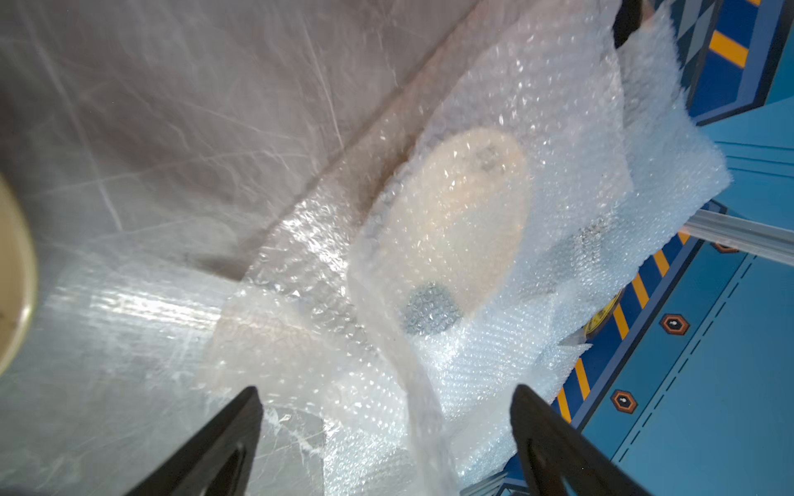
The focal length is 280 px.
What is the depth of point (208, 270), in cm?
13.5
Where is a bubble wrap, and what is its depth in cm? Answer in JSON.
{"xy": [560, 168], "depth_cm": 23.8}
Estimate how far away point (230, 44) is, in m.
0.109
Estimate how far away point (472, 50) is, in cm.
16.7
